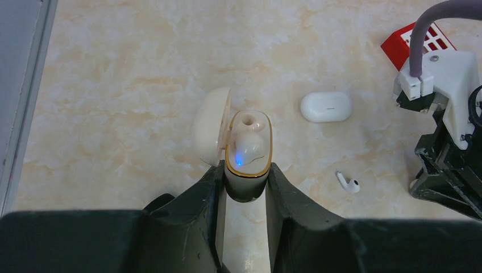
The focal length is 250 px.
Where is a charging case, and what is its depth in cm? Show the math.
Position in the image: (241, 136)
Endpoints: (204, 100), (266, 178)
Size in the image = √((266 - 204)² + (178 - 100)²) = 100 px
Physical size ≈ 5.0 cm
Distance = focal length × physical size / size in the image = 250 × 5.0 / 100 = 12.5 cm
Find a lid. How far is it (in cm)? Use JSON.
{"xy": [210, 125], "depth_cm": 11.4}
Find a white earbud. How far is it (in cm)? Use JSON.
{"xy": [352, 186], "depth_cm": 29.9}
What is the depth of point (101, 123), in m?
0.31
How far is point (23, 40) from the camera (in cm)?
36.9
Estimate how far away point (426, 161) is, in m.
0.23
